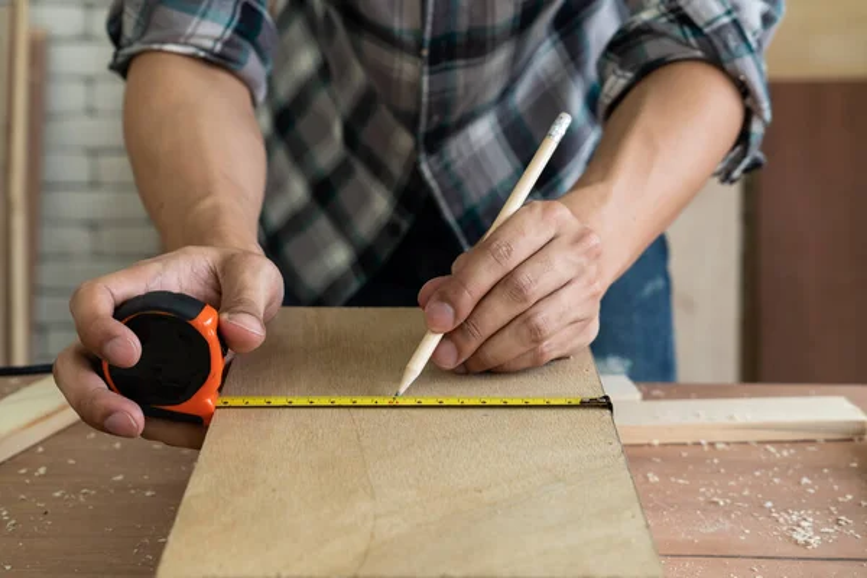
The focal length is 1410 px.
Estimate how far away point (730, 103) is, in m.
0.893
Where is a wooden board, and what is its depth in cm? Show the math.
Position in the image: (739, 419)
Endpoints: (614, 419), (866, 419)
Size in the image = 866 - 614 = 252 px
Physical size ≈ 15.0 cm
Distance from the camera = focal length * physical size / size in the image = 1410 * 15.0 / 252 = 83.9 cm
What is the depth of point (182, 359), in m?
0.716
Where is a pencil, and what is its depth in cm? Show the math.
Position in the image: (502, 217)
Endpoints: (398, 396), (565, 113)
Size in the image = sqrt((565 - 398)^2 + (396 - 113)^2) = 329 px
Physical size ≈ 17.8 cm
Distance from the camera = focal length * physical size / size in the image = 1410 * 17.8 / 329 = 76.3 cm
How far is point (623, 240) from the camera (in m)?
0.838
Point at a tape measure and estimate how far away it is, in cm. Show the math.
Position in the image: (201, 369)
Endpoints: (97, 364), (609, 408)
Size in the image = sqrt((609 - 97)^2 + (408 - 364)^2) = 514 px
Physical size ≈ 26.0 cm
Distance from the camera = focal length * physical size / size in the image = 1410 * 26.0 / 514 = 71.3 cm
